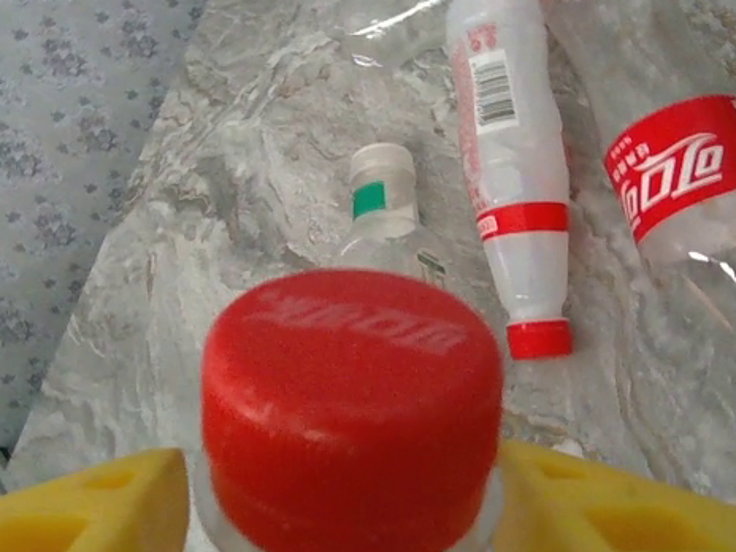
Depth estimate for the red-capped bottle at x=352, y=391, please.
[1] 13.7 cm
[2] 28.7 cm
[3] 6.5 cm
3
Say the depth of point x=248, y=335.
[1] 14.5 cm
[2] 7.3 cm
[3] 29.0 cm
2
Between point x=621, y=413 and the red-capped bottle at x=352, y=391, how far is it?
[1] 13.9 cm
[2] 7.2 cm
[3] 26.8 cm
3
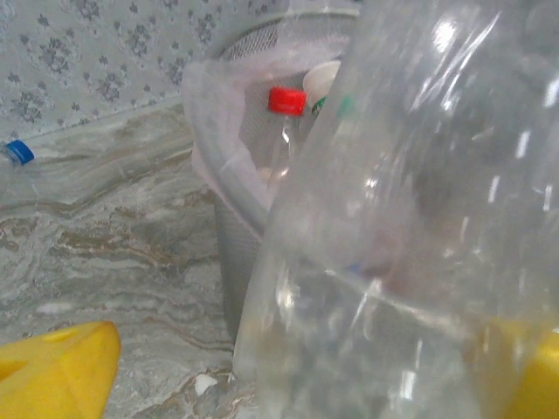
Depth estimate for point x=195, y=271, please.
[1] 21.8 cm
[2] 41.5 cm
2
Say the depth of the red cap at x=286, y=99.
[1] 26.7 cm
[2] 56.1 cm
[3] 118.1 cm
1
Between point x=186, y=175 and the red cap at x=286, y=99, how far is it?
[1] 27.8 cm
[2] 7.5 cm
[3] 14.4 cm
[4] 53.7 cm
1
